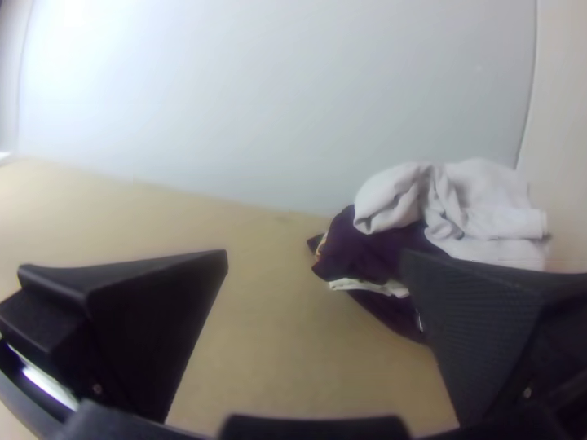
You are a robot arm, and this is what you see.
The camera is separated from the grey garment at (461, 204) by 26.5 cm.
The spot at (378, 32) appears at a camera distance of 50.4 cm.
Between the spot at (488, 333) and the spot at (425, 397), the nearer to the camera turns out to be the spot at (488, 333).
